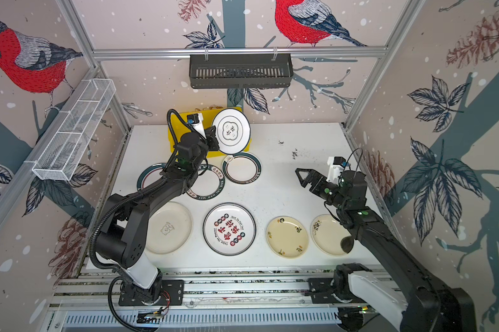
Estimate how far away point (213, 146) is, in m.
0.793
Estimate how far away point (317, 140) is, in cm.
119.0
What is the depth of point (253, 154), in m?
1.106
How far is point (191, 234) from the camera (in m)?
0.857
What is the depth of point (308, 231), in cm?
87.1
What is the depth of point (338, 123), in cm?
126.7
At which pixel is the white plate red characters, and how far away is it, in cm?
(229, 229), 87.8 cm
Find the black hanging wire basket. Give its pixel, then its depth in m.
(274, 70), 0.979 m
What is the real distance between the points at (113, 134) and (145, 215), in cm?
83.6
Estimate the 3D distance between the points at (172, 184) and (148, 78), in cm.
67.0
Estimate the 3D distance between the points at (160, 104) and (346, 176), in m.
0.917
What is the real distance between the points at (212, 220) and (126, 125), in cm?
73.3
